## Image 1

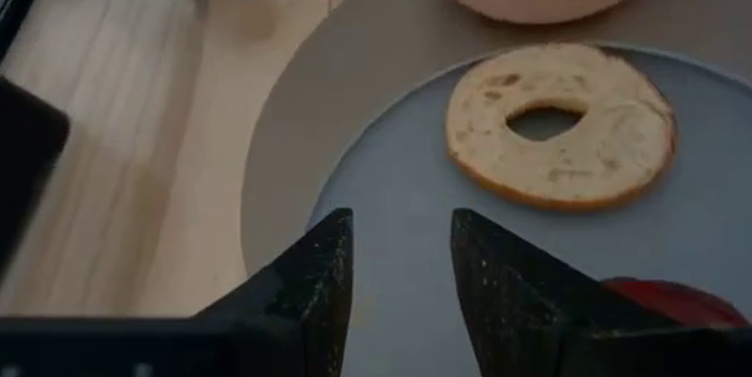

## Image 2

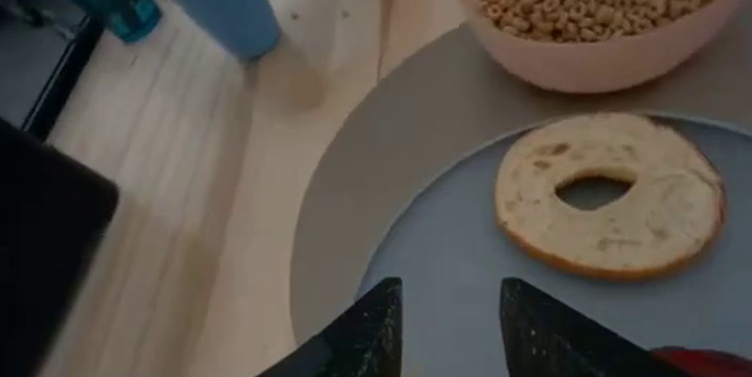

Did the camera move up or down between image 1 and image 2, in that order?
up
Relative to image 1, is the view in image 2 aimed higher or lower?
higher
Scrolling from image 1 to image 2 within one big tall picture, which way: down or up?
up
